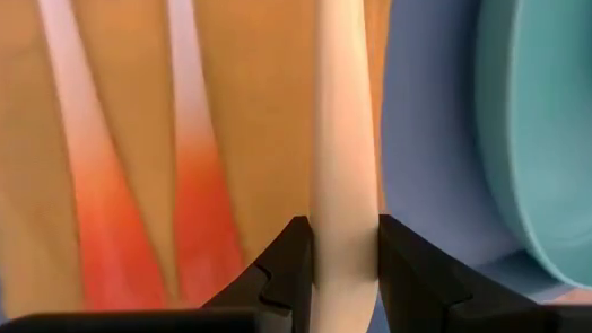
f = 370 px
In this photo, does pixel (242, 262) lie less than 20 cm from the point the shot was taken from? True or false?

true

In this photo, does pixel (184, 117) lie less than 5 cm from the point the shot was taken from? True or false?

false

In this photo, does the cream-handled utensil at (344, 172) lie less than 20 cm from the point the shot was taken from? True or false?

true

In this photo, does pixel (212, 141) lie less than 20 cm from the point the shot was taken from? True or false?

true

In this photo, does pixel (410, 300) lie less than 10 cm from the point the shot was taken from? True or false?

true

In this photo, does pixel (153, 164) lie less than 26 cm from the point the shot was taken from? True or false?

true

